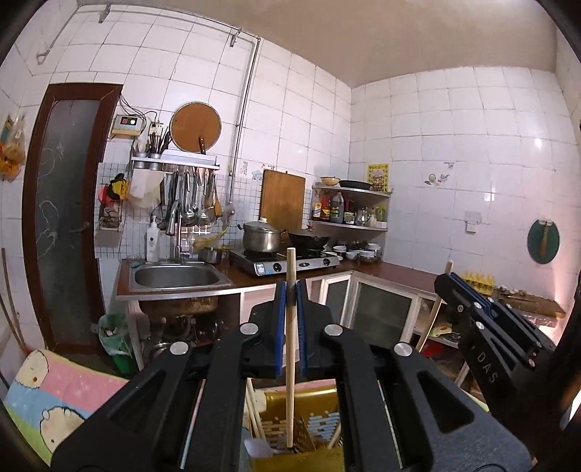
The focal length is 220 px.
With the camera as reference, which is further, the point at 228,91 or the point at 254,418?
the point at 228,91

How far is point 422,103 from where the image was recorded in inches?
64.24

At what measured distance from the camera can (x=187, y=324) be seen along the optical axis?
3.951 ft

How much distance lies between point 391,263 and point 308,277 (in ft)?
3.500

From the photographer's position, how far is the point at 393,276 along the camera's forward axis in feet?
4.986

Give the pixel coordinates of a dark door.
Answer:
[62, 218]

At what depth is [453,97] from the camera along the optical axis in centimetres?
136.5

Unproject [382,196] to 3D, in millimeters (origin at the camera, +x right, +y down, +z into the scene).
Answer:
(888, -330, 2011)

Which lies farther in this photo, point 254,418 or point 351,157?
point 351,157

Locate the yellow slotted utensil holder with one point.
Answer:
(291, 461)

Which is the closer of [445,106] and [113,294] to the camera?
[113,294]

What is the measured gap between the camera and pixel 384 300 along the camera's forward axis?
1425 mm

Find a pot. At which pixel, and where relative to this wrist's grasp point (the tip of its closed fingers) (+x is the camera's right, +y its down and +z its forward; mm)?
(261, 236), offset (-167, -4, 1194)

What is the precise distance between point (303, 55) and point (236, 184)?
1518mm

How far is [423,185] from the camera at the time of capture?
172.2 cm

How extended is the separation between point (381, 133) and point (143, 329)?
2732 mm

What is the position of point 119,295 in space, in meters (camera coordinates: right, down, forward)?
(-0.696, 0.259, 0.691)

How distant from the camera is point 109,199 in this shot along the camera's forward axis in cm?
95.1

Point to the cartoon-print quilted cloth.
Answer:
(55, 396)

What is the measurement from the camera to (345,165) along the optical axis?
2.358 metres

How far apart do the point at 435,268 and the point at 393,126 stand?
1429 millimetres

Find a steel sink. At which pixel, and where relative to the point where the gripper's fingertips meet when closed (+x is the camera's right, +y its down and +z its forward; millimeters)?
(178, 278), offset (-578, 208, 913)

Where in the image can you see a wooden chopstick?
(289,363)
